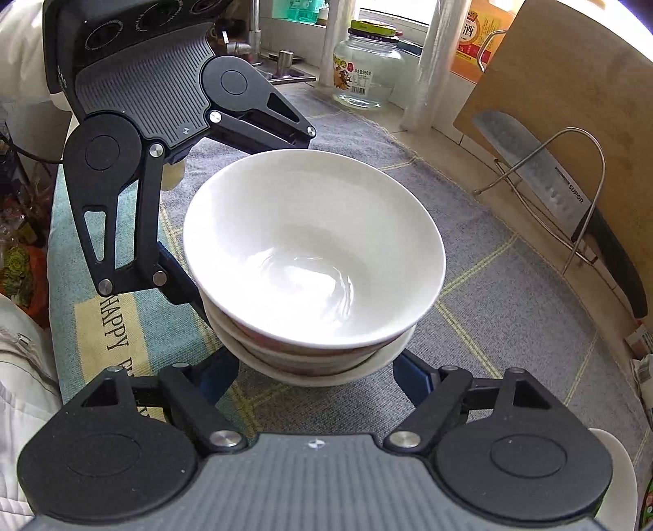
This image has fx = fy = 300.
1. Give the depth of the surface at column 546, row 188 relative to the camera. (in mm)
250 millimeters
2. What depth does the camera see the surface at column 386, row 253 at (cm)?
13.3 centimeters
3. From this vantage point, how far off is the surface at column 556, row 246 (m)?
0.295 meters
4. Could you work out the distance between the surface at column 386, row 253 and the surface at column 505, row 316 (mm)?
150 millimeters
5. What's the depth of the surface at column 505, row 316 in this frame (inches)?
8.4 inches
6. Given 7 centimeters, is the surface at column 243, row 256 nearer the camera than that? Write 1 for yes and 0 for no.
0
